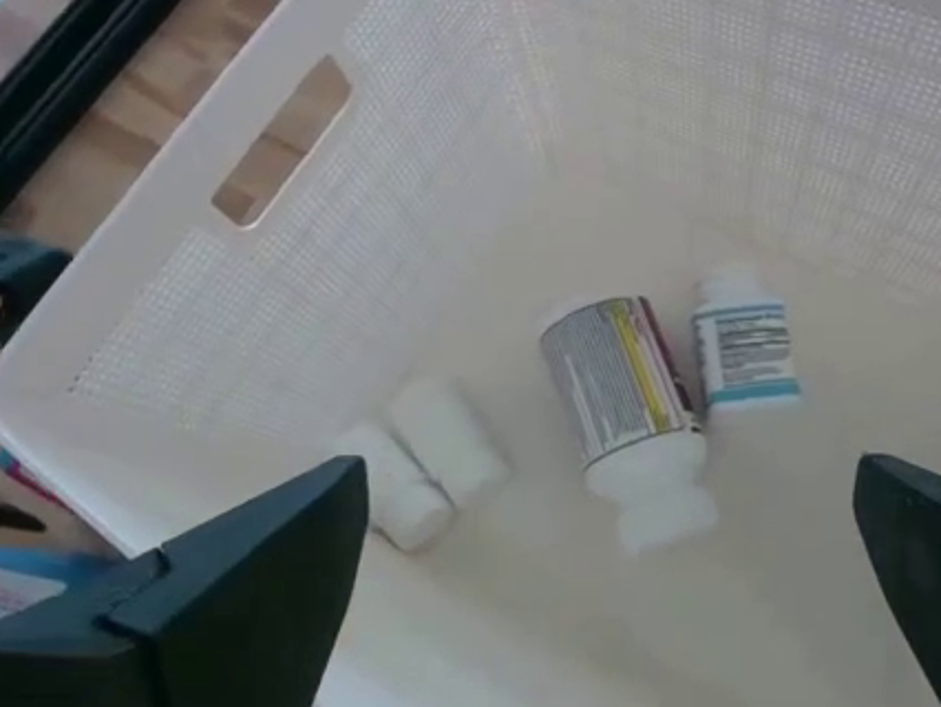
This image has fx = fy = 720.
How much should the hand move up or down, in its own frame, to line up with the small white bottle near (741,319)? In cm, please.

down 5.2

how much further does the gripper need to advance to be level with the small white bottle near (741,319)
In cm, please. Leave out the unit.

28.1

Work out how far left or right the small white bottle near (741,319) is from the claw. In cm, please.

right 8.3

